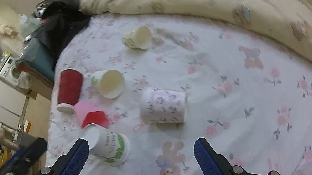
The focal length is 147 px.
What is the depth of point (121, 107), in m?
0.346
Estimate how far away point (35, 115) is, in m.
1.694
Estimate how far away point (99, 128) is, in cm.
24.5
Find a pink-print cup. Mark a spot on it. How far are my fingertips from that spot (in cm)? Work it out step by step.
Where the fingertips would meet: pixel (142, 141), depth: about 12.9 cm
Pink-print cup: pixel (164, 106), depth: about 23.2 cm
Ahead = object depth - fingertip depth = 23.2 - 12.9 = 10.3 cm
Right of the fingertips: about 3.5 cm
Down from the fingertips: about -2.7 cm
Straight-line distance = sqrt(ahead^2 + right^2 + down^2) = sqrt(10.3^2 + 3.5^2 + (-2.7)^2) = 11.2 cm
